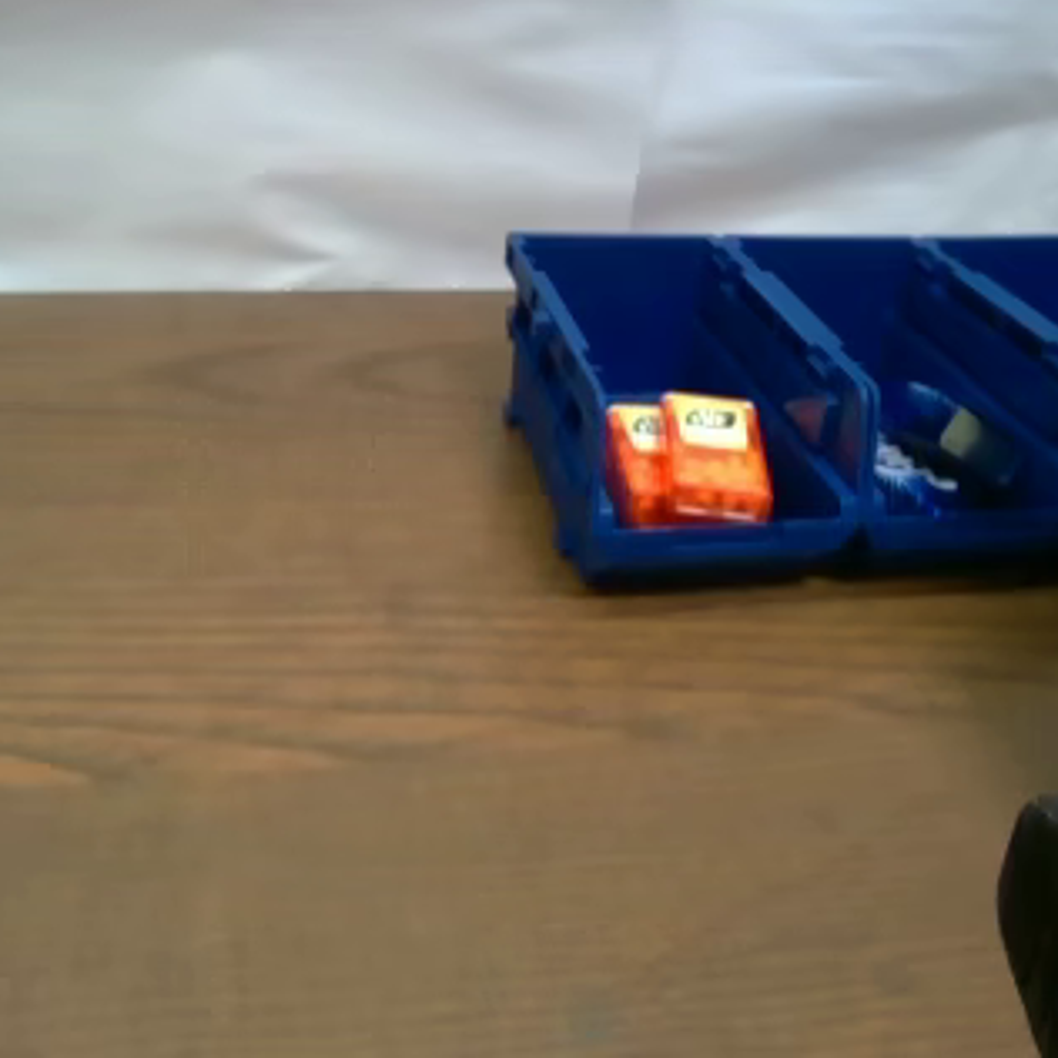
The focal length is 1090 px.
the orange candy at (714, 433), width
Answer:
roughly 0.035 metres
